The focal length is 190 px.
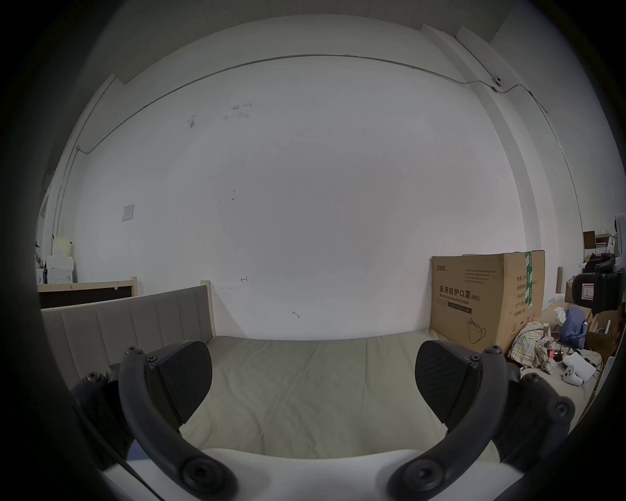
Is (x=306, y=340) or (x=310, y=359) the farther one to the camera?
(x=306, y=340)

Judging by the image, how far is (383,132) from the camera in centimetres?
116.4

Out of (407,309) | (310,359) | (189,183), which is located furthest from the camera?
(189,183)

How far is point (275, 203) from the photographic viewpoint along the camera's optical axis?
116.3cm

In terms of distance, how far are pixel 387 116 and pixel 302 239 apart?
123.4cm

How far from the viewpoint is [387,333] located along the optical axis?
3.568 ft

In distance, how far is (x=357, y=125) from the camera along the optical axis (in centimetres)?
117.6

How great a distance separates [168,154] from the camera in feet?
4.040

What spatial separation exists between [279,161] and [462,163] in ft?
4.927

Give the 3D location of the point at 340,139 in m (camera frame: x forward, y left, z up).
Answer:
(1.174, -0.193, 0.806)

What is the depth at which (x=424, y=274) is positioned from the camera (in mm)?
1104

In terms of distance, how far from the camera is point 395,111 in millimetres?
1168

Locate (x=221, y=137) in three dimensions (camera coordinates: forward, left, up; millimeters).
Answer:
(1216, 761, 942)

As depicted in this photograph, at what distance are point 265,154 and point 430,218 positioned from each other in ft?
4.118

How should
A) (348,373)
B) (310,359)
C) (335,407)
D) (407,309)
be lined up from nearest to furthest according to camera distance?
(335,407)
(348,373)
(310,359)
(407,309)

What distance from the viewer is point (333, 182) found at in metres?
1.158

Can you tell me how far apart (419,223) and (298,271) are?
87.6 cm

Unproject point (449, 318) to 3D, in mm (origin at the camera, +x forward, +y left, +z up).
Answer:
(862, -813, -399)

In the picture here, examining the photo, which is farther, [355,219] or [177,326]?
[355,219]

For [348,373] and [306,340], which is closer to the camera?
[348,373]

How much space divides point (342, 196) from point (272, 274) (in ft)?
2.200

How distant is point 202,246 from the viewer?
1165 mm

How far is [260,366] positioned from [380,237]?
1006 millimetres
